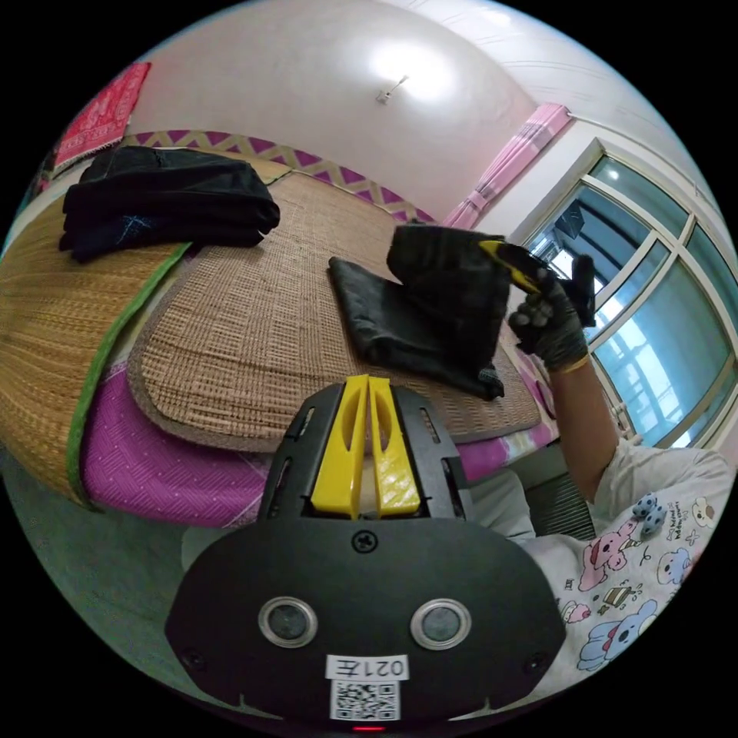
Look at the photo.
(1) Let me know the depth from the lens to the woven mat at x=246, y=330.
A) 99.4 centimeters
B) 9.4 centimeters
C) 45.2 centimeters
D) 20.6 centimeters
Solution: D
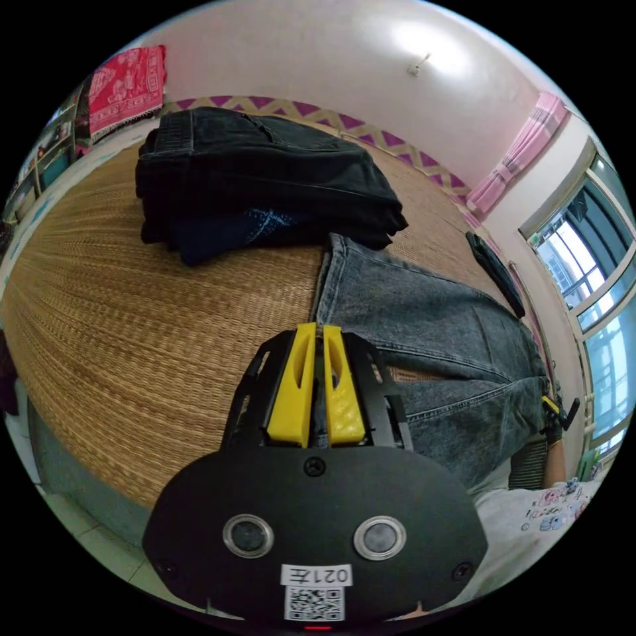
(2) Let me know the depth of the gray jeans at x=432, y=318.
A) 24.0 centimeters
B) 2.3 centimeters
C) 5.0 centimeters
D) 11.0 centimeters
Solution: A
